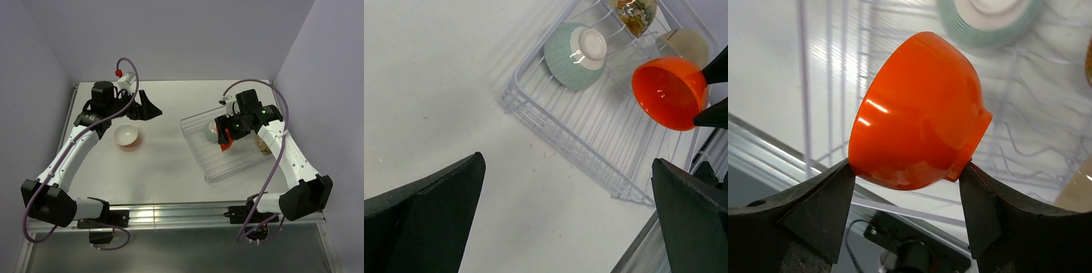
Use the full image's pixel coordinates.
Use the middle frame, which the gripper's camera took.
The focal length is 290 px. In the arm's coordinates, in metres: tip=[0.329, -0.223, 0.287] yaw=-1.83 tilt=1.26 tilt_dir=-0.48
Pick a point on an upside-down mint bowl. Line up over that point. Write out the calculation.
Upside-down mint bowl: at (576, 55)
Where the gripper would land: (451, 195)
Offset right in the image ≈ 0.133 m
Offset up in the image ≈ 0.208 m
Image right, in the arm's axes = (cos(yaw), sin(yaw)) = (cos(-1.83), sin(-1.83)) = (-0.256, -0.967)
Image up, in the arm's axes = (-sin(yaw), cos(yaw)) = (0.967, -0.256)
Move = offset right × image right + offset up × image up = 0.133 × (-0.256, -0.967) + 0.208 × (0.967, -0.256) = (0.167, -0.182) m
New position = tip + move = (0.329, -0.223) + (0.167, -0.182) = (0.496, -0.405) m
Length of the move = √(0.167² + (-0.182)²) = 0.247 m
Already lined up (within 0.02 m)? 0.247 ≥ 0.02, so no
